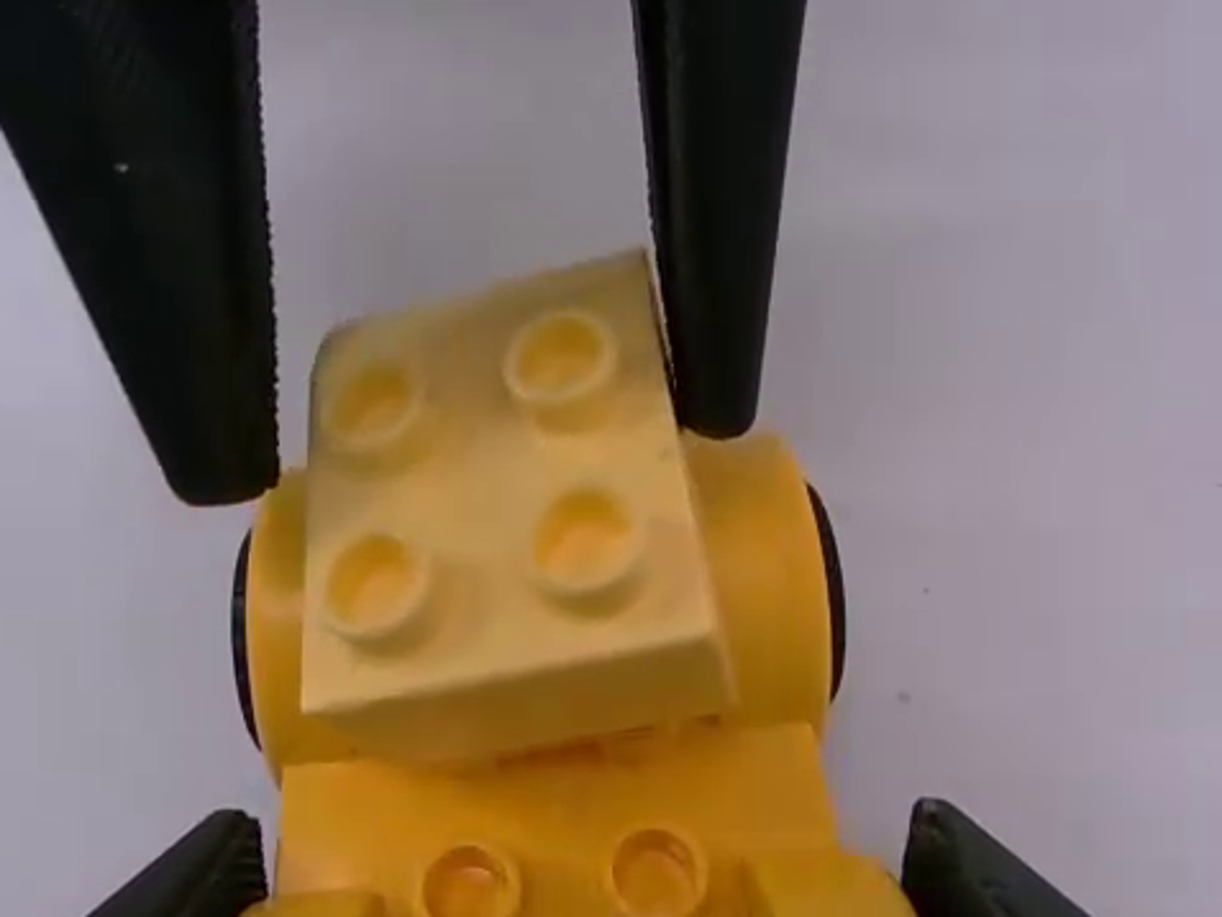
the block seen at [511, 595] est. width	32 mm
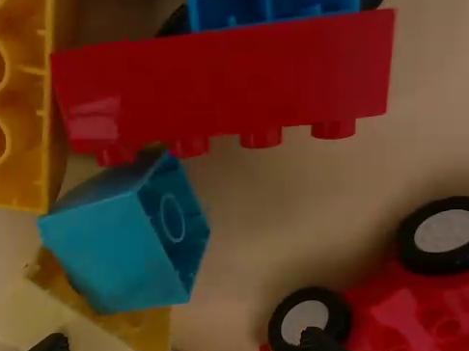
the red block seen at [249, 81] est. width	20 mm
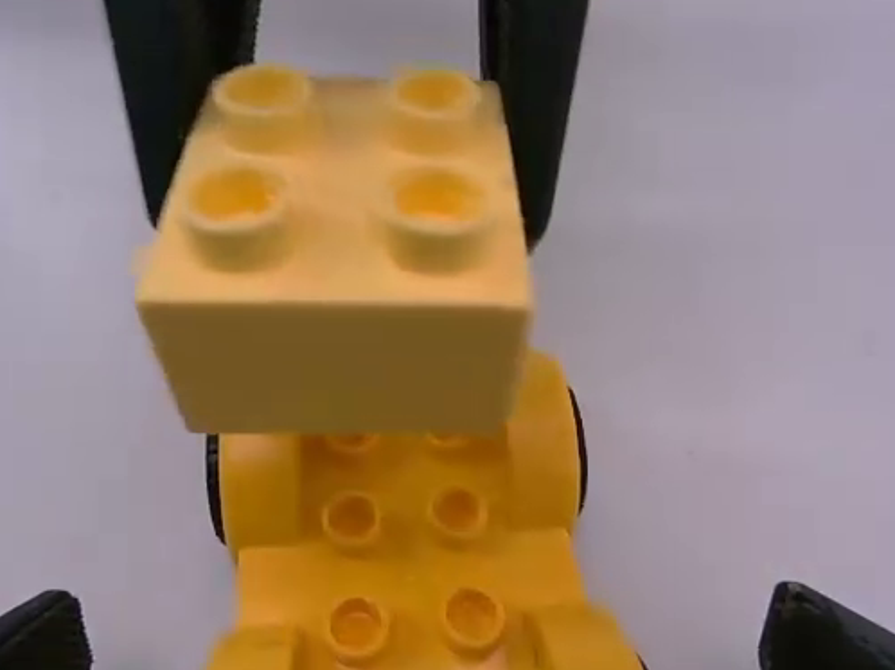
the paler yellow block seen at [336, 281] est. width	32 mm
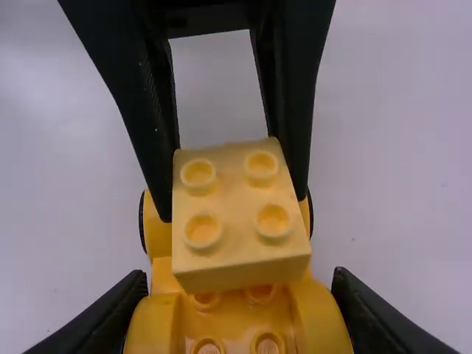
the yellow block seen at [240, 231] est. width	33 mm
